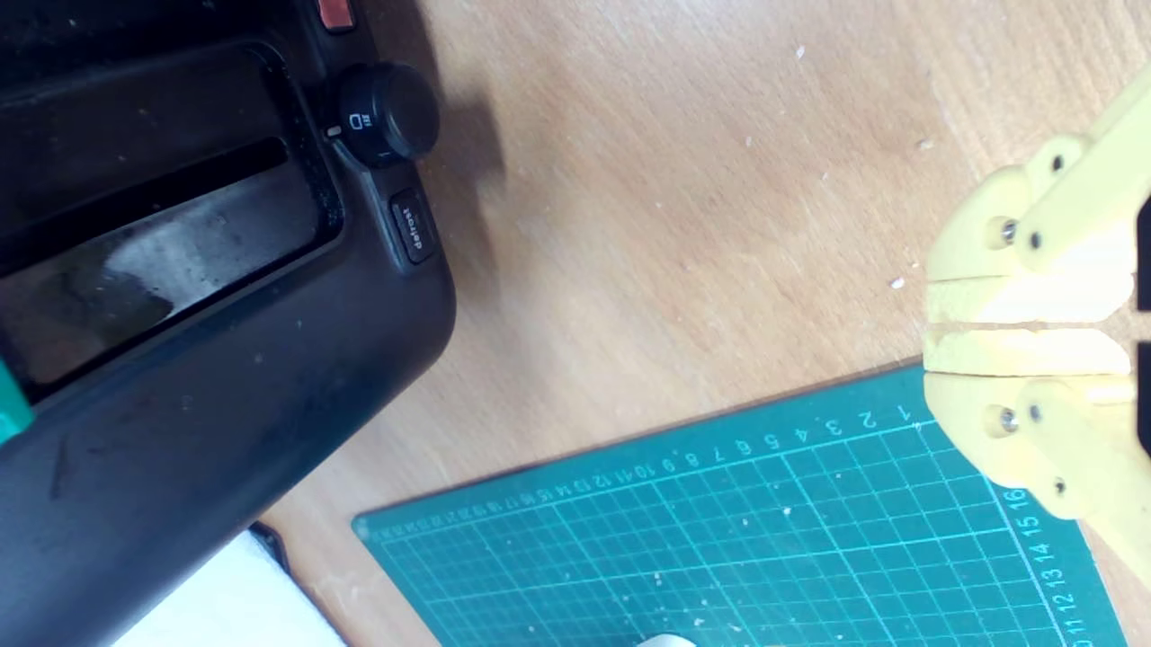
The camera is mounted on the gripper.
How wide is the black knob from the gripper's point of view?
0.036 meters.
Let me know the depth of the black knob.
0.229 meters.
